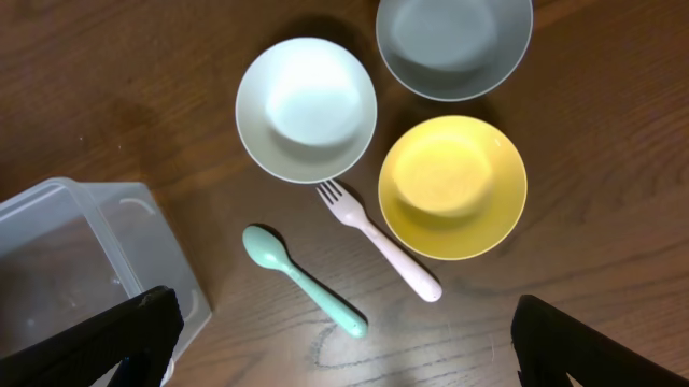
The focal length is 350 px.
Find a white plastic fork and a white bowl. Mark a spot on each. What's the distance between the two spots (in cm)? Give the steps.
White plastic fork: pixel (346, 208), depth ≈ 33.4 cm
White bowl: pixel (307, 108), depth ≈ 33.4 cm
Offset across the image ≈ 10.3 cm
Depth offset = 33.4 − 33.4 = 0.0 cm
Straight-line distance = √(offset across the image² + depth offset²) = √(10.3² + 0.0²) = 10.3 cm
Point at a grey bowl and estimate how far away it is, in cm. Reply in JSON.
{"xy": [453, 42], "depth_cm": 31.3}
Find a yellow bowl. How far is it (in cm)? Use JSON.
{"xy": [453, 173], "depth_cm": 32.6}
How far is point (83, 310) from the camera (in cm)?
38.4
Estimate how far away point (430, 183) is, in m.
0.329
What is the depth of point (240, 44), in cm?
33.6
